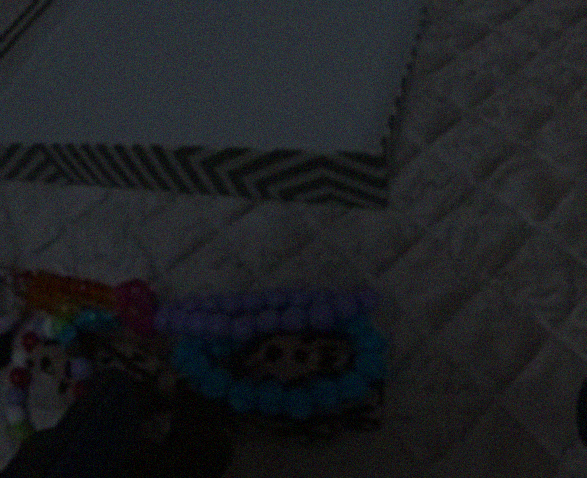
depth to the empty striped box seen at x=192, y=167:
235 millimeters
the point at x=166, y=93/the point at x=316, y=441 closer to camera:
the point at x=316, y=441
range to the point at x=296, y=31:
313 millimeters
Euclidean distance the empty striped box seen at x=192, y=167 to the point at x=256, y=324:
89 millimeters
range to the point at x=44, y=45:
398 millimeters
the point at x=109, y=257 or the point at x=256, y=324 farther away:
the point at x=109, y=257
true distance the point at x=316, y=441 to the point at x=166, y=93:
225 millimeters
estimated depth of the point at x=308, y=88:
280 millimeters
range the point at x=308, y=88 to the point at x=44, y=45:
269 millimeters
